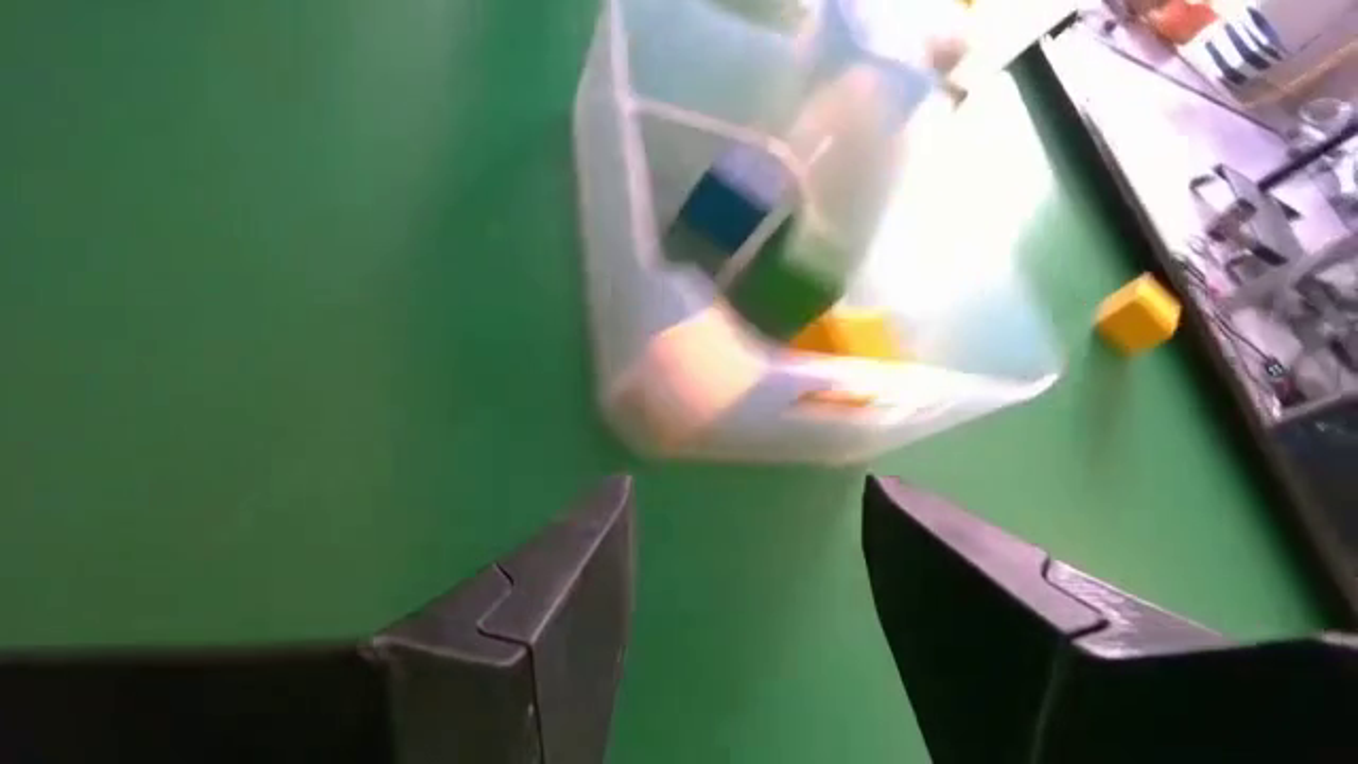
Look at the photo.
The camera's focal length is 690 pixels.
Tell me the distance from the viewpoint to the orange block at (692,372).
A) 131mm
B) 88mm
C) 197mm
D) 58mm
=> C
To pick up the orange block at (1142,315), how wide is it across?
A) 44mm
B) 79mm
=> A
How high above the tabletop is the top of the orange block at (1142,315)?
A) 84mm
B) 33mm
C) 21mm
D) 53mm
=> B
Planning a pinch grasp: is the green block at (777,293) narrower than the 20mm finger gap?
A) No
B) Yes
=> A
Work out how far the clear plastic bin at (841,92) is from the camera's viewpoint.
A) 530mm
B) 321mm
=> B
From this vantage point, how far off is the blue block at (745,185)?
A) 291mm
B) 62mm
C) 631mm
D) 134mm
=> A
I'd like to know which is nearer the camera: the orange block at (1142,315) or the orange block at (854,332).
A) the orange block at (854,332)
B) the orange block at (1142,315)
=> A
